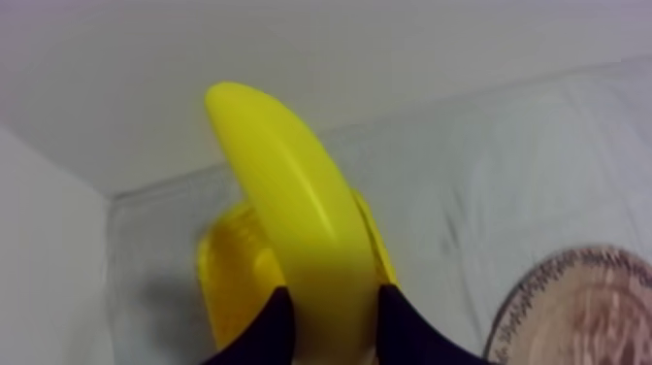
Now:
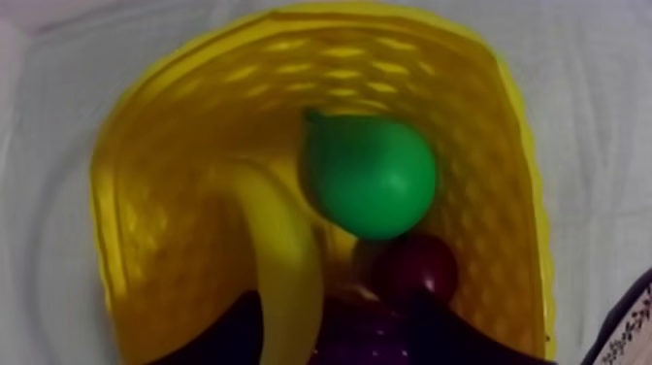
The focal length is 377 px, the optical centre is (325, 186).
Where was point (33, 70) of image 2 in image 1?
[128, 214]
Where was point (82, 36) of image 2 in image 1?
[161, 193]
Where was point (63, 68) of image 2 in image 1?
[151, 213]
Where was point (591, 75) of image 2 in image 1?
[461, 162]
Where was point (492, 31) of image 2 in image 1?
[392, 157]
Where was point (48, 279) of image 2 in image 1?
[151, 339]
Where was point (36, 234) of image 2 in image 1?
[141, 312]
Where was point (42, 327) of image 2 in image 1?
out of view
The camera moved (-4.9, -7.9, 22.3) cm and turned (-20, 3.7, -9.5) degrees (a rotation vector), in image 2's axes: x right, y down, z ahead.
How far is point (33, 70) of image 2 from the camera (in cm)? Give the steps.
Match in image 1: (128, 214)
Lens distortion: too large to triangulate
Depth by eye ≈ 27.9 cm
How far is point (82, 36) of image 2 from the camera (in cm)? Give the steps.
Match in image 1: (161, 193)
Lens distortion: too large to triangulate
Depth by eye ≈ 27.5 cm
